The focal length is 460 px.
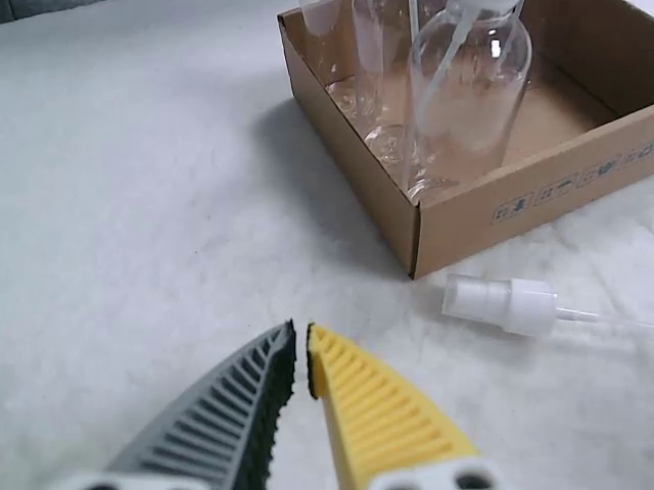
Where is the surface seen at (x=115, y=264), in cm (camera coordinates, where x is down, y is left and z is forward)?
(0.9, 10.5, 22.9)

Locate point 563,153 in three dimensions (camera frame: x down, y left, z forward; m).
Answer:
(-0.035, -0.089, 0.175)

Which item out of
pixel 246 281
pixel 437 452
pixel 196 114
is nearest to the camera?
pixel 437 452

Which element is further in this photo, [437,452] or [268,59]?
[268,59]

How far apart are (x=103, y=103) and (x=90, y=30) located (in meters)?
0.10

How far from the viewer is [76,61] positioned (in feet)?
1.10

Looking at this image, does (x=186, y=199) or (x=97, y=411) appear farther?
(x=186, y=199)

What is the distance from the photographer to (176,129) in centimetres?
28.3

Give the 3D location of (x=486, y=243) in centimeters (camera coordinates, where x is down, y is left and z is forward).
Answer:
(-0.1, -7.2, 21.0)

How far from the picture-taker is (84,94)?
31.1 cm

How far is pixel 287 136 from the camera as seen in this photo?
0.886 feet

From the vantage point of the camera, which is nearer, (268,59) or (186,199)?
(186,199)

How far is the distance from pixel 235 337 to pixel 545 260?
14.2 cm

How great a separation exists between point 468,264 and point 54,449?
18.8 cm

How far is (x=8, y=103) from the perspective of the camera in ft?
1.03

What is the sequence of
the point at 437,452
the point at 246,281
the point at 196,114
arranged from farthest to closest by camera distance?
the point at 196,114, the point at 246,281, the point at 437,452

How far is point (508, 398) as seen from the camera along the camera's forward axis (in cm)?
17.7

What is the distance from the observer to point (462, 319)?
0.645 ft

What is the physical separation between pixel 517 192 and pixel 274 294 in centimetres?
11.3

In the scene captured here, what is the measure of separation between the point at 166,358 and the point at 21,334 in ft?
0.24

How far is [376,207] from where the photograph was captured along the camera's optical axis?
8.44 inches

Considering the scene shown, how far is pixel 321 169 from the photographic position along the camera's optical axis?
253 millimetres

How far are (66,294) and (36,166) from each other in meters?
0.10
